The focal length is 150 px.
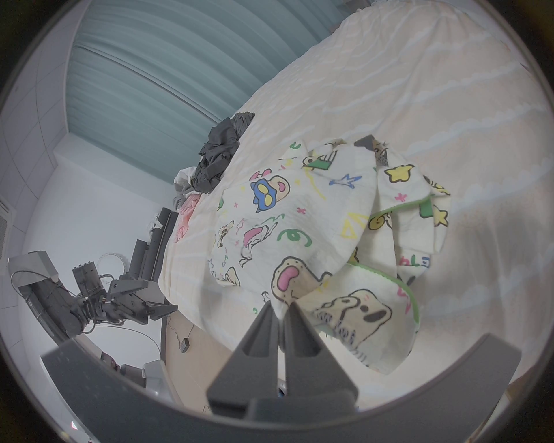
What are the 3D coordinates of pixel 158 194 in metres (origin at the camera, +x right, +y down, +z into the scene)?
(-2.025, -0.466, 2.125)

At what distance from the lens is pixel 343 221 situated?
98 mm

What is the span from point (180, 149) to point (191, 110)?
0.62 m

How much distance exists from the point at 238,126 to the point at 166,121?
60.04 inches

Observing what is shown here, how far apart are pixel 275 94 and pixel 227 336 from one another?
0.85 m

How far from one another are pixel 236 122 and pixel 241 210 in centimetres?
60.0

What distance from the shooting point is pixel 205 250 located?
404mm

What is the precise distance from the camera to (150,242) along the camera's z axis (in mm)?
1916

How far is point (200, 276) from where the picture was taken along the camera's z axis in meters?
0.36

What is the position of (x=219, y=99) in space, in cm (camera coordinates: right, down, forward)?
(-57.2, -123.0, 117.8)

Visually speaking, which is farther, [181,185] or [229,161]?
[181,185]

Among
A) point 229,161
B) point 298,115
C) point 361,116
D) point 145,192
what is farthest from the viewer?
point 145,192

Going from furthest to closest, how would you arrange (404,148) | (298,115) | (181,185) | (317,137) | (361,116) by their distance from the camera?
(181,185) → (298,115) → (317,137) → (361,116) → (404,148)

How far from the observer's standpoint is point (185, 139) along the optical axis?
1.56m

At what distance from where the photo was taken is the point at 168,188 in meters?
2.25

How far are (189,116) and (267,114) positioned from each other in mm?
1470

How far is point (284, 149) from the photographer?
0.29 m

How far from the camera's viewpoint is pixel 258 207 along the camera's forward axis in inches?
6.62

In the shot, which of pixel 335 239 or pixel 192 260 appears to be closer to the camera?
pixel 335 239

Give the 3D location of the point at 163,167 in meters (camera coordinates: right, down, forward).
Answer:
(-1.800, -0.852, 1.934)

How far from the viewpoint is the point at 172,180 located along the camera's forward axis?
2.20 metres

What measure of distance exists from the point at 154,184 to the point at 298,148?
9.525 ft
